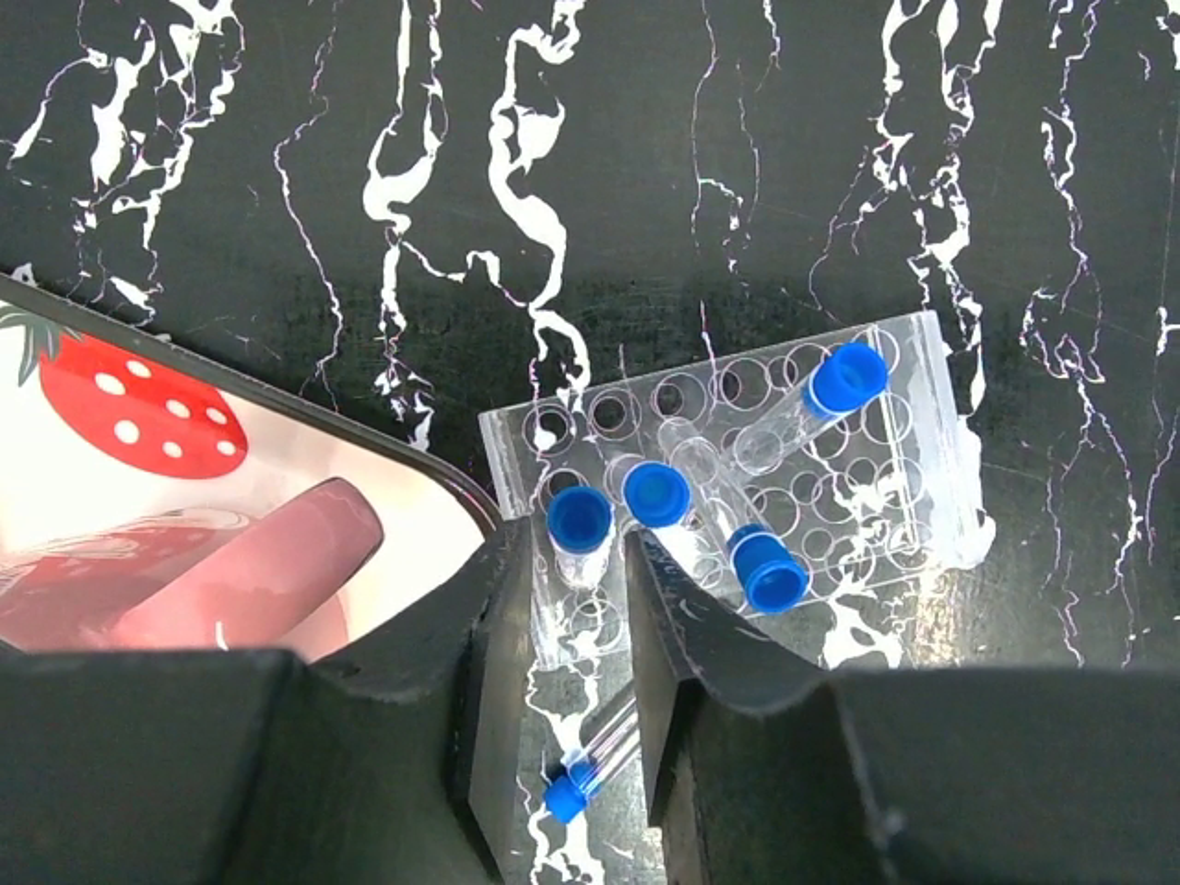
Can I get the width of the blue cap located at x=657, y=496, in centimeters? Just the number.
1.4
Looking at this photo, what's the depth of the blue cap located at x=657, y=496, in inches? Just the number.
6.0
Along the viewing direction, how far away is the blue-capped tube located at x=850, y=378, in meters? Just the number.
0.151
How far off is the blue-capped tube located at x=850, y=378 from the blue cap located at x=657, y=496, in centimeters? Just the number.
4.8
